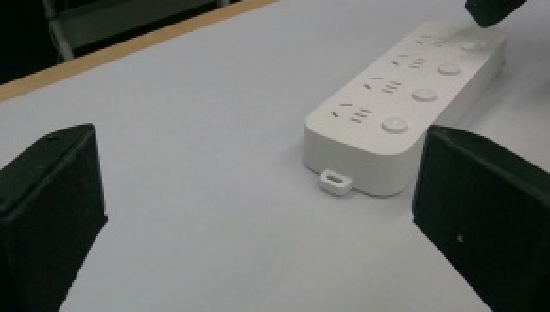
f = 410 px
between pixel (475, 55) and pixel (121, 4) which is further from camera
Answer in a sentence.
Of pixel (475, 55) and pixel (121, 4), the one farther from the camera is pixel (121, 4).
between the white power strip @ (405, 99) and pixel (509, 72) which is further from camera
Answer in a sentence.
Of the white power strip @ (405, 99) and pixel (509, 72), the one farther from the camera is pixel (509, 72).
between pixel (218, 27) and pixel (101, 129) which is further from camera
Answer in a sentence.
Of pixel (218, 27) and pixel (101, 129), the one farther from the camera is pixel (218, 27).
between pixel (112, 27) and pixel (405, 292) which is further from camera
Answer in a sentence.
Of pixel (112, 27) and pixel (405, 292), the one farther from the camera is pixel (112, 27).
